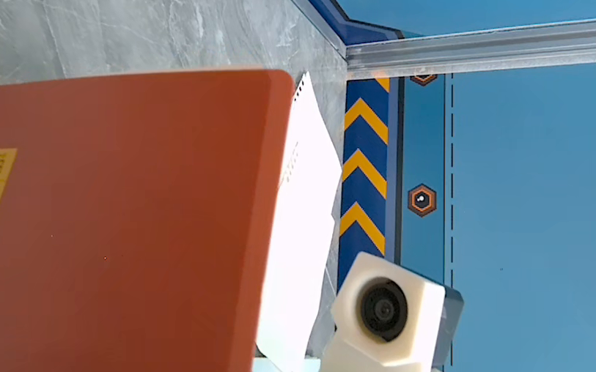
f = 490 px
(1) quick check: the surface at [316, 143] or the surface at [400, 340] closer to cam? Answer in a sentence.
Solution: Between the surface at [316, 143] and the surface at [400, 340], the lens is nearest to the surface at [400, 340].
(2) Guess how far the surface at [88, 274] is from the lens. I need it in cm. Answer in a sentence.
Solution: From the lens, the surface at [88, 274] is about 14.1 cm away.
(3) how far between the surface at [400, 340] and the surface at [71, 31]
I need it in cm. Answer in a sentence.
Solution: From the surface at [400, 340] to the surface at [71, 31] it is 24.5 cm.
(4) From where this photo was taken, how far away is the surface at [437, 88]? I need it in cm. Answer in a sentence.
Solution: The depth of the surface at [437, 88] is 77.5 cm.
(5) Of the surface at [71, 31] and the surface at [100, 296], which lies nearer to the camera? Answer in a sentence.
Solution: Out of the surface at [71, 31] and the surface at [100, 296], closest to the camera is the surface at [100, 296].
